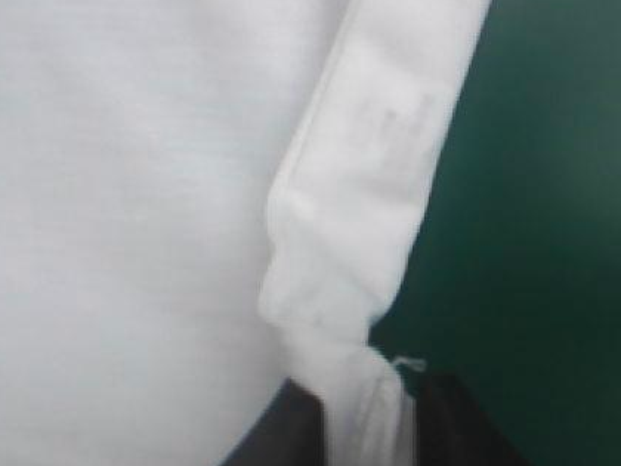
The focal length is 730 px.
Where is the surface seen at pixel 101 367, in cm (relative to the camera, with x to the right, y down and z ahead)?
(-4.4, 2.9, 16.0)

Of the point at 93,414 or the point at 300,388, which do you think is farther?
the point at 93,414

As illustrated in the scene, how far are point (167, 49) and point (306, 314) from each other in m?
0.06

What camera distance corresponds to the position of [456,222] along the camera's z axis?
14.2 cm

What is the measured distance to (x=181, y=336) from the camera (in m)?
0.15

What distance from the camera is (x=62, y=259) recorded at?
0.523 feet

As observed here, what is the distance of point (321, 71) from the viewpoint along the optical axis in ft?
0.44

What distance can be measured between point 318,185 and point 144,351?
5.9cm

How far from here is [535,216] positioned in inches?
5.46

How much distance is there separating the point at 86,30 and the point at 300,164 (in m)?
0.06

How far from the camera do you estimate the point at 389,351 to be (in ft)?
0.49

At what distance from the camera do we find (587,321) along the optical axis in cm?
14.0

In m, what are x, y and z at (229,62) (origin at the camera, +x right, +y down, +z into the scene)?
(-0.015, -0.033, 0.142)

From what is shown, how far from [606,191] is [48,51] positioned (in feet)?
0.37

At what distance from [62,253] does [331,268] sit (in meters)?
0.07

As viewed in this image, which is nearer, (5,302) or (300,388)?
(300,388)

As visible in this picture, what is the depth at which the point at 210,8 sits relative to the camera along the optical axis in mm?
142

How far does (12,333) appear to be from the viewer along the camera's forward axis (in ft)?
0.54

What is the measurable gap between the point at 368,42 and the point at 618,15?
46 mm

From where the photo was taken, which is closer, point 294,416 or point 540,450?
point 294,416

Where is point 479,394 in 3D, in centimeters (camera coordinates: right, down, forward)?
(3.5, 3.3, 14.8)
